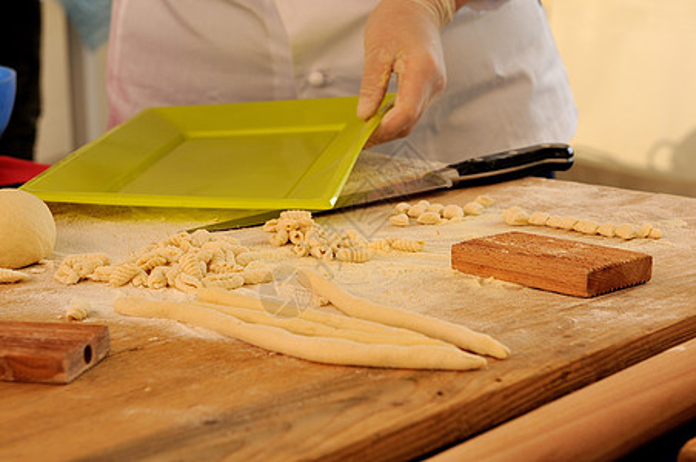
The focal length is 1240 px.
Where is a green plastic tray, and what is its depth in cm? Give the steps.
Position in the image: (219, 157)
Edge pixels: (22, 188), (367, 139)
Size in pixels = sqrt((367 - 22)^2 + (188 - 139)^2) = 348 px
Real size ≈ 34.8 cm
Distance from the camera = focal length * real size / size in pixels = 1240 * 34.8 / 348 = 124.0 cm
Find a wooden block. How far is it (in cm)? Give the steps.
Position in the image: (552, 264)
Edge pixels: (451, 253), (650, 273)
Size in pixels = sqrt((650 - 451)^2 + (273 - 253)^2) = 200 px
Real size ≈ 14.4 cm
Distance from the camera = focal length * real size / size in pixels = 1240 * 14.4 / 200 = 89.3 cm
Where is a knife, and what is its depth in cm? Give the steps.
Position in the image: (438, 180)
Edge pixels: (188, 230), (573, 153)
Size in pixels = sqrt((573 - 188)^2 + (230 - 153)^2) = 393 px
Real size ≈ 39.6 cm
Distance from the camera = focal length * real size / size in pixels = 1240 * 39.6 / 393 = 124.9 cm
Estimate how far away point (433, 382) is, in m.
0.73
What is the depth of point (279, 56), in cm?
146.2
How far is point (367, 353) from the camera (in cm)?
75.6
